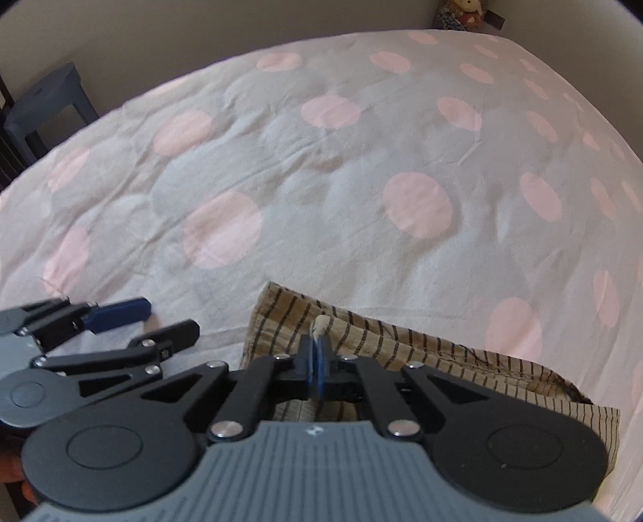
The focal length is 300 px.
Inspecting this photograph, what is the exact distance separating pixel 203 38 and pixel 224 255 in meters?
1.186

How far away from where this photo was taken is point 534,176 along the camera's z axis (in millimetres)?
296

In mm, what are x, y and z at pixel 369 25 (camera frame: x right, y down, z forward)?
(249, -1142, 1047)

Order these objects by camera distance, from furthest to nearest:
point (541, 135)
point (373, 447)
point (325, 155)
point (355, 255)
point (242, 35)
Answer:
point (242, 35)
point (541, 135)
point (325, 155)
point (355, 255)
point (373, 447)

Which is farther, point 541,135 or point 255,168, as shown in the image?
point 541,135

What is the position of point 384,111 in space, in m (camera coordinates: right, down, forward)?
(0.082, -0.192, 0.320)

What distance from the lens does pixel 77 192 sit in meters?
0.259

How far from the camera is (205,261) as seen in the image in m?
0.234

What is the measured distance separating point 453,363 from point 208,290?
0.613 feet

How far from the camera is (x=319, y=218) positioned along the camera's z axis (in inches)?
9.99

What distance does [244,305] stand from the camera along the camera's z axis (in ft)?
0.727

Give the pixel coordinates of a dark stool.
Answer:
(48, 100)

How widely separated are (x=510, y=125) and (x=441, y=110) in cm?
12.1

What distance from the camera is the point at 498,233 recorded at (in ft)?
0.848

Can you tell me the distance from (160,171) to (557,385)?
1.344 feet

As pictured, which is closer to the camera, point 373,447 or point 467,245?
point 373,447

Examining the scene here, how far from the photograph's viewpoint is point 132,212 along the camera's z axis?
0.817 feet

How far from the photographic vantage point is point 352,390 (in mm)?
90
